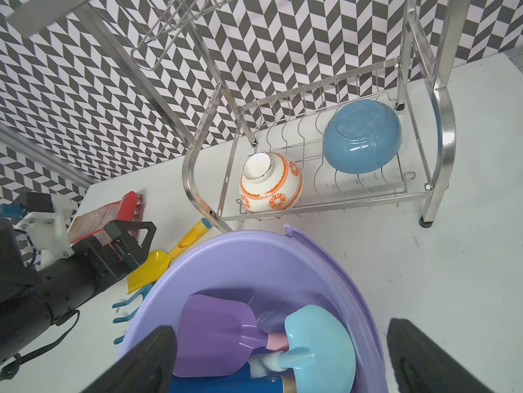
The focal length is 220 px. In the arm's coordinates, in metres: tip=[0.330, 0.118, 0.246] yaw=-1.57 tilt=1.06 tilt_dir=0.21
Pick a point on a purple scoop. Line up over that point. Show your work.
Purple scoop: pixel (215, 330)
Going straight down, the gripper lands at: (319, 344)
Gap right in the image ≈ -0.109 m
Gap up in the image ≈ 0.012 m
Image right, in the arm's axes = (cos(yaw), sin(yaw)) = (cos(-1.57), sin(-1.57)) = (0.001, -1.000)
Image up, in the arm's axes = (-sin(yaw), cos(yaw)) = (1.000, 0.001)
Move = gap right × image right + gap up × image up = -0.109 × (0.001, -1.000) + 0.012 × (1.000, 0.001) = (0.012, 0.109) m
Goal = tip + move = (0.330, 0.118) + (0.012, 0.109) = (0.342, 0.227) m
Length of the move = √(0.012² + 0.109²) = 0.110 m
Lined up before moving (within 0.02 m)? 0.110 ≥ 0.02, so no
